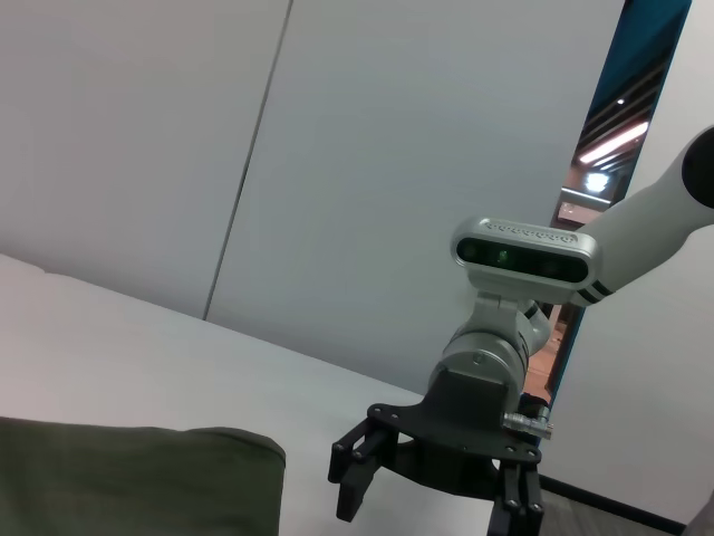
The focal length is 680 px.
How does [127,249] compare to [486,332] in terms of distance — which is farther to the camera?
[127,249]

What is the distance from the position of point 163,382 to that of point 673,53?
7.697 ft

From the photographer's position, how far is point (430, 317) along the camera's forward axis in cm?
84.9

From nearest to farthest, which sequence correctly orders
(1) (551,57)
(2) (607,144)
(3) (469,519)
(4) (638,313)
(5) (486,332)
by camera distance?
1. (5) (486,332)
2. (3) (469,519)
3. (1) (551,57)
4. (4) (638,313)
5. (2) (607,144)

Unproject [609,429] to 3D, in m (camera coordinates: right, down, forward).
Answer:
(0.932, 0.563, 2.459)

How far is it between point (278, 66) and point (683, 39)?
2033 millimetres

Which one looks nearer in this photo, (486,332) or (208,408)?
(486,332)

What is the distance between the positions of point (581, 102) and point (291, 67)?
13.64 inches

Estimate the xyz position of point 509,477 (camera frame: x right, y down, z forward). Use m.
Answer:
(0.068, 0.088, 0.292)

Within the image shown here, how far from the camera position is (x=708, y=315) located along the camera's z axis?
2.354m

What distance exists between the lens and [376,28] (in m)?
0.815

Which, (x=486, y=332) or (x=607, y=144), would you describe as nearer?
(x=486, y=332)

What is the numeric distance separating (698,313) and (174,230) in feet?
6.775

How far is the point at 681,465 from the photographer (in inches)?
95.87

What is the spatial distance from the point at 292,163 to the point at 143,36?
24.2 cm

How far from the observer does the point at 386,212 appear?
0.841 metres

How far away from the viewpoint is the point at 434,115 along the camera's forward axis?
32.28 inches

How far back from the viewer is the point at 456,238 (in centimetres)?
38.5

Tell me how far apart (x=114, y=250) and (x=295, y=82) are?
319 mm

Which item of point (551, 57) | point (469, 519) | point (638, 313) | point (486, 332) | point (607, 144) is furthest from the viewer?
point (607, 144)

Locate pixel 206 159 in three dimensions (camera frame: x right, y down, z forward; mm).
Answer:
(-180, -143, 860)

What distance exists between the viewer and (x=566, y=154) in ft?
2.648

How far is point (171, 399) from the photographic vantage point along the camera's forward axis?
567 millimetres
